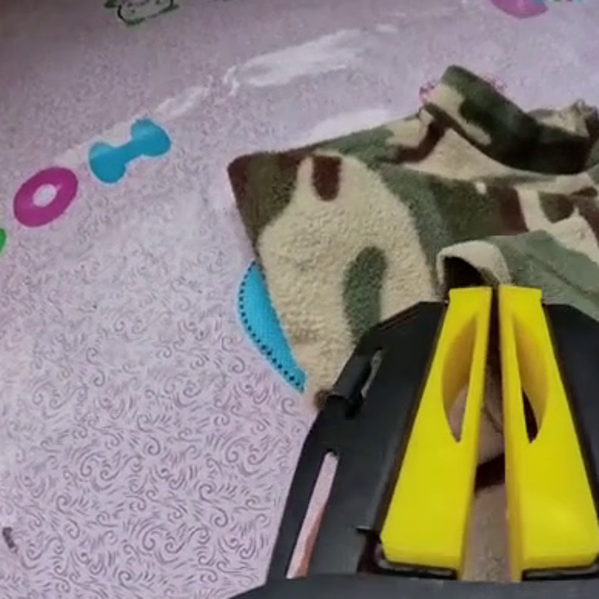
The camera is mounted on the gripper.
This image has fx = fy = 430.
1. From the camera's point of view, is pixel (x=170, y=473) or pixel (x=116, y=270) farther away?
pixel (x=116, y=270)
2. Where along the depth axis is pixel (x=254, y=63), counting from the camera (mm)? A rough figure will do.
approximately 380 millimeters
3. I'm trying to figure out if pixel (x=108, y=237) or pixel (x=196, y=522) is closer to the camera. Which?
pixel (x=196, y=522)
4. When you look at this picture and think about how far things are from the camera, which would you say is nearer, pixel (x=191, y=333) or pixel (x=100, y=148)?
pixel (x=191, y=333)
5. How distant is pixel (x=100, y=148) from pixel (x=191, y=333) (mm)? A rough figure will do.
approximately 171 millimeters
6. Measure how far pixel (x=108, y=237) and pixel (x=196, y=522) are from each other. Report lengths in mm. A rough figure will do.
approximately 182 millimeters
